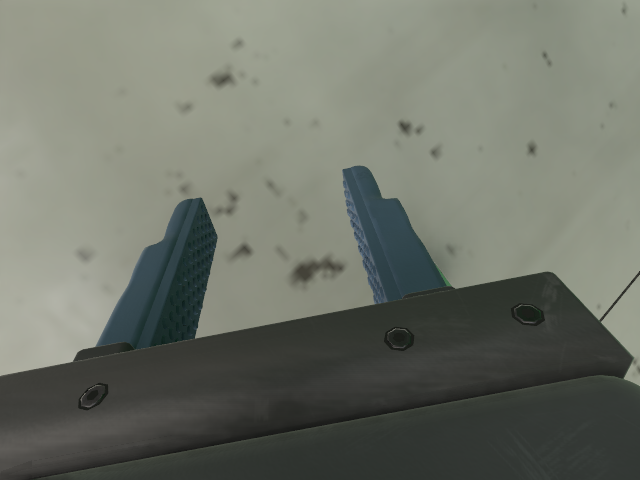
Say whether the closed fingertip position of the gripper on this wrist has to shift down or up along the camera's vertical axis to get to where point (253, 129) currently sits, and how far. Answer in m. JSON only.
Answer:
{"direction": "up", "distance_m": 0.058}

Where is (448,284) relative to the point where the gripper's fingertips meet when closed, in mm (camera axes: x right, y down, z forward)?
(108, 46, 114)

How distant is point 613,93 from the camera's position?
13.31 inches

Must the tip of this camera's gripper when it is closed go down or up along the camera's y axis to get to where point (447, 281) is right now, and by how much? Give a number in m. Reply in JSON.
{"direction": "down", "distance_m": 0.044}

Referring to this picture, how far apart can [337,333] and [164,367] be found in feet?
0.10

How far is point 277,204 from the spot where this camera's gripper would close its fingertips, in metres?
0.10

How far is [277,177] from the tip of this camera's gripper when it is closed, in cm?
10.5

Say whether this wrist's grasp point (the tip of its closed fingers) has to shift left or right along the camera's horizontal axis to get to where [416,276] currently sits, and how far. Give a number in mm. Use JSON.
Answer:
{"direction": "right", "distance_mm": 40}

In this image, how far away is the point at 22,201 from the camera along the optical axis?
21.0 centimetres

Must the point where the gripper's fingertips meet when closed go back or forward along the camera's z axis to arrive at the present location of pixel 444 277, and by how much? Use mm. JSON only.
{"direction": "forward", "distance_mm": 113}

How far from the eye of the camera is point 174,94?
0.758 ft

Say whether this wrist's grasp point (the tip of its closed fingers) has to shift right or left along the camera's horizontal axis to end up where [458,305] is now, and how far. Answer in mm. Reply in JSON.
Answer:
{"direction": "right", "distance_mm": 41}

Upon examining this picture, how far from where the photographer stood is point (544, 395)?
49 millimetres

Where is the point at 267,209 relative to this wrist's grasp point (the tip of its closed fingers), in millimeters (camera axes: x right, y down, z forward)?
(-18, -6, 99)

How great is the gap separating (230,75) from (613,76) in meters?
0.34

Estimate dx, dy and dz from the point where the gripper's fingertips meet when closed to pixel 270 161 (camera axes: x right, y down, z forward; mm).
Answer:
(-16, -38, 99)

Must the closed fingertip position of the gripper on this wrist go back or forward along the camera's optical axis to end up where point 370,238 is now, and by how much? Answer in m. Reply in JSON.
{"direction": "back", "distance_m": 0.046}

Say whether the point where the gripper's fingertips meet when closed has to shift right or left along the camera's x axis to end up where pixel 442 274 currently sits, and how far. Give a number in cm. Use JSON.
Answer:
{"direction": "right", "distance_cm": 10.3}

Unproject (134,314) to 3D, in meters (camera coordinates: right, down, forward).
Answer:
(-0.047, 0.019, 0.094)
